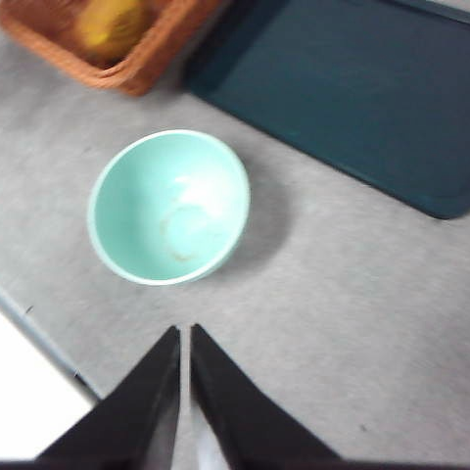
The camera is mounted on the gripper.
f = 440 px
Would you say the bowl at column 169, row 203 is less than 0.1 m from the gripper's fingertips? No
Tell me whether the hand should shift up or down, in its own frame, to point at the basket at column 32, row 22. Up
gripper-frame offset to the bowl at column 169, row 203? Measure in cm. Left by 1.2 cm / down by 3.8 cm / forward by 25.0 cm
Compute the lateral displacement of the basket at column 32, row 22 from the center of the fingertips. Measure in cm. Left by 15.4 cm
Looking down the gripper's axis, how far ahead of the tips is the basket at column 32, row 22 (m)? 0.399 m
